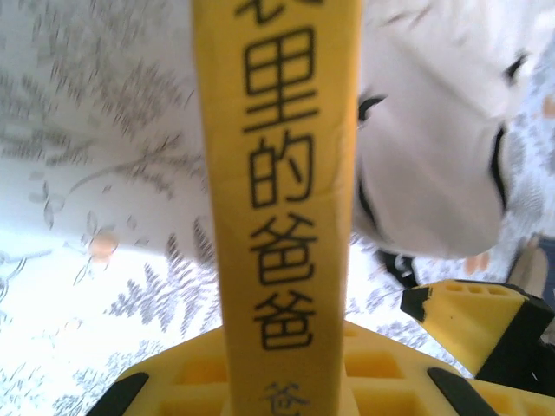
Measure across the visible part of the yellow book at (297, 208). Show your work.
Physical span ≈ 1.9 cm
Edges: (212, 208), (350, 208)
Span in the image = 350 - 212 = 138 px
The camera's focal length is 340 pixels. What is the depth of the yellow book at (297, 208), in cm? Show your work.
Depth = focal length * physical span / span in the image = 340 * 1.9 / 138 = 4.7 cm
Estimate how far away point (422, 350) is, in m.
0.39
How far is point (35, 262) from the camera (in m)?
0.16
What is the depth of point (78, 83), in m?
0.16
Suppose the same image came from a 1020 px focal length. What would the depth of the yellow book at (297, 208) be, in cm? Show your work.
Depth = focal length * physical span / span in the image = 1020 * 1.9 / 138 = 14.0 cm
